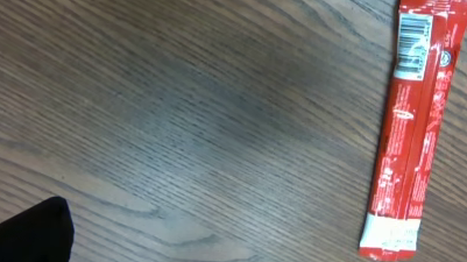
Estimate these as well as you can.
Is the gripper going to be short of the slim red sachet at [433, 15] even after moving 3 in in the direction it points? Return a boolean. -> True
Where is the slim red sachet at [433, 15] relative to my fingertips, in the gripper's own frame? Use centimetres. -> 8.4 cm to the right, 2.1 cm up and 11.3 cm forward
